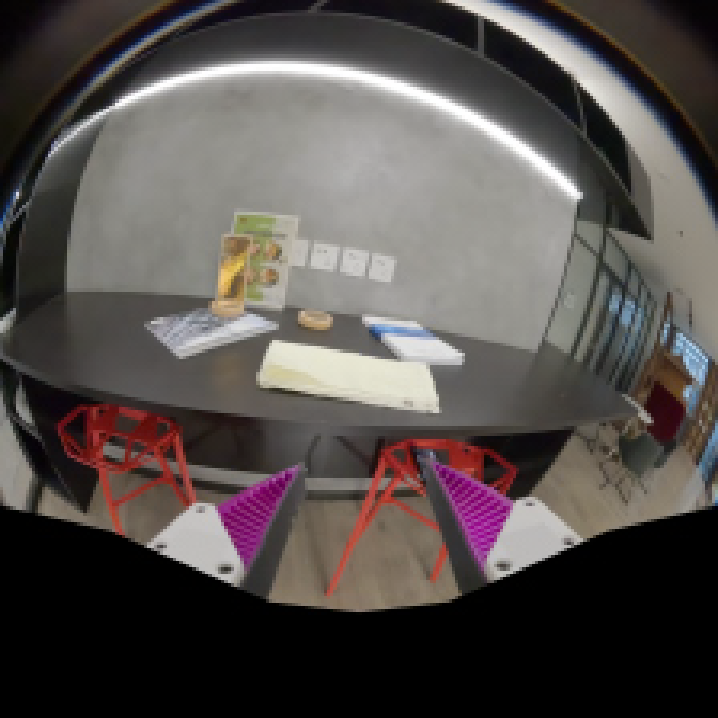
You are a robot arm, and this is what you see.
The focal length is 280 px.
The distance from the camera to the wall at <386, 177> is 31.9 inches.
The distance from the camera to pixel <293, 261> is 34.5 inches.
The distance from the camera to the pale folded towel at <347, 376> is 21.4 inches.
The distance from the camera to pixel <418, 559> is 45.3 inches.
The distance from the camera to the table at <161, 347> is 19.7 inches.
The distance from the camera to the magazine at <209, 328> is 24.4 inches.
